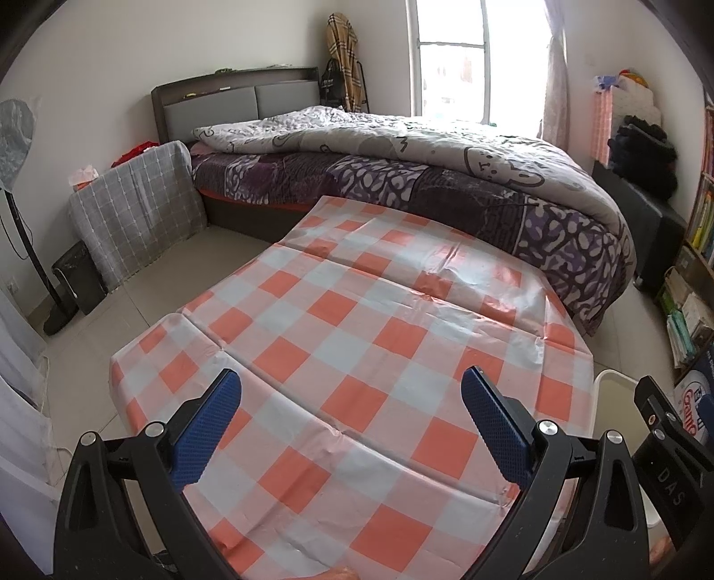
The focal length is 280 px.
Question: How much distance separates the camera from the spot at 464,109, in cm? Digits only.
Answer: 201.0

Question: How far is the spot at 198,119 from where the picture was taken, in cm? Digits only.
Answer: 126.5

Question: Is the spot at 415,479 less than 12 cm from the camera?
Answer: No

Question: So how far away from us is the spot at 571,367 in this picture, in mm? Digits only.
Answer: 286

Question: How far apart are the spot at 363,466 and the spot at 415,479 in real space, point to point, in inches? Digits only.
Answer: 2.1

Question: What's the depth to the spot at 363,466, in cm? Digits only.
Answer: 23.7

